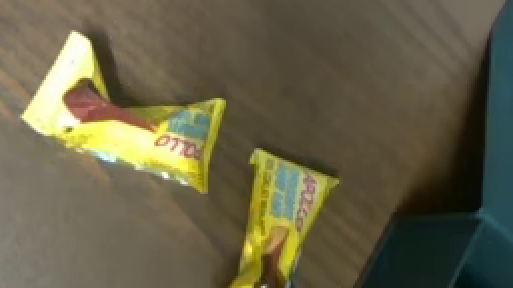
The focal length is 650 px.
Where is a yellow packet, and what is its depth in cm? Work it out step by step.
Pixel: (159, 139)
Edges: (46, 77), (210, 152)
Apparent size = sqrt((210 - 46)^2 + (152 - 77)^2) = 180 px
True size: about 9.4 cm
Distance = focal length * true size / apparent size = 650 * 9.4 / 180 = 33.9 cm
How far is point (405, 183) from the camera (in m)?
0.424
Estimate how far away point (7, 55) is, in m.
0.350
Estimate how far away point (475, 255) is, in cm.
38.1
